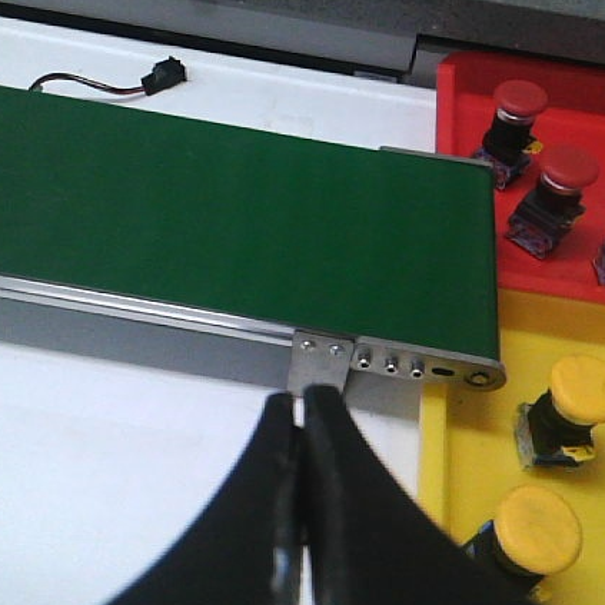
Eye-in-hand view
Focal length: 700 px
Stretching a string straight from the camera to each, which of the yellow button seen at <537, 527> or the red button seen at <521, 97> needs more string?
the red button

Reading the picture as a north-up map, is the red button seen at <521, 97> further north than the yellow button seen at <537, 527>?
yes

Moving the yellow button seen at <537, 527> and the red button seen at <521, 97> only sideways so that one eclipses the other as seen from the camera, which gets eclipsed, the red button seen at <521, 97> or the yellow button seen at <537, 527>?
the red button

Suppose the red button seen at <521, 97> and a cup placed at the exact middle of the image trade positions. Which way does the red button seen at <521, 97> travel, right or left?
left

